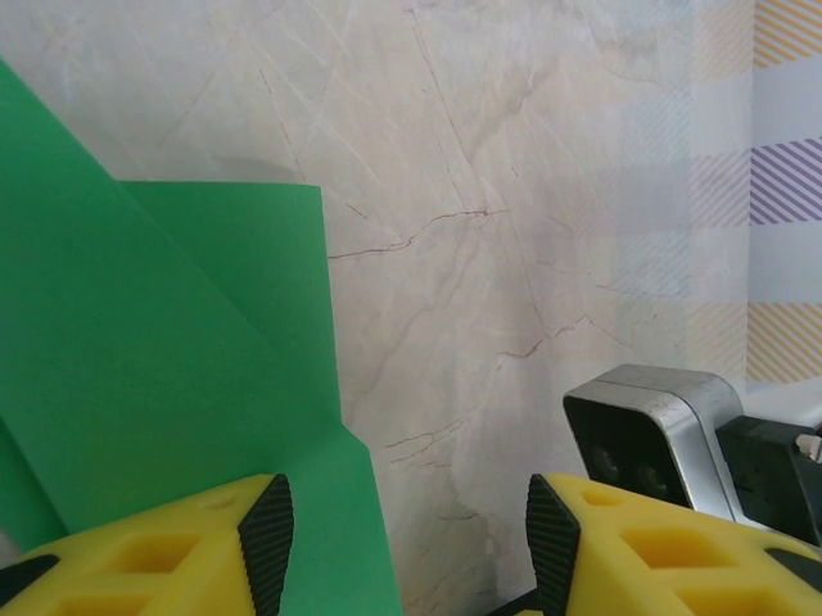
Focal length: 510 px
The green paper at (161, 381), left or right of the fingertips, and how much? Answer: 39 mm to the left
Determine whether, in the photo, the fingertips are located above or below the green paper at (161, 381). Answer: below
